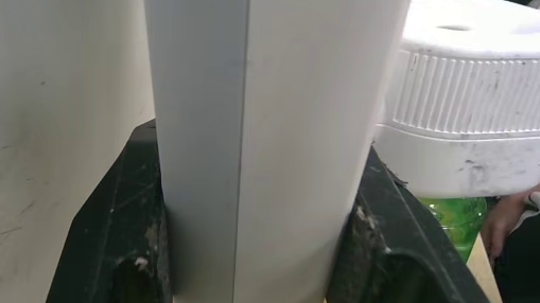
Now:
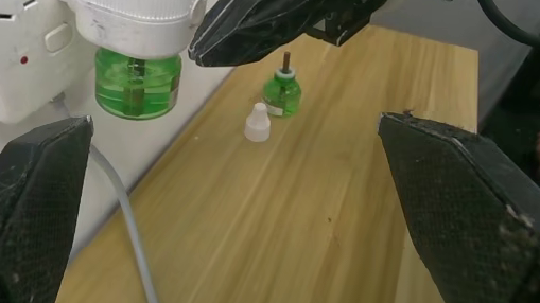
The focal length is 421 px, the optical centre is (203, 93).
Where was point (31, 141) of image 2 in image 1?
on the gripper
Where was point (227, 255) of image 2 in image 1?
out of view
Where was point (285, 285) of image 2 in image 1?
out of view
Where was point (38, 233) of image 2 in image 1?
on the gripper
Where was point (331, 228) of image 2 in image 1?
out of view
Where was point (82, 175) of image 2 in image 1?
on the gripper
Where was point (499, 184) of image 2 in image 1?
on the gripper
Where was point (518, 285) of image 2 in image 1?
on the gripper
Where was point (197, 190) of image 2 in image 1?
out of view
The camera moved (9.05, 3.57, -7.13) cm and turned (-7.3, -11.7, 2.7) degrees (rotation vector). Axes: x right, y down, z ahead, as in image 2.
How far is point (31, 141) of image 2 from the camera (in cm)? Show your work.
Match in image 1: it moves with the camera, so can't triangulate
Estimated depth ~ 7.9 cm
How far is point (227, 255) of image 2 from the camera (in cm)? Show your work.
Match in image 1: out of view, so can't triangulate
Estimated depth ~ 36.7 cm
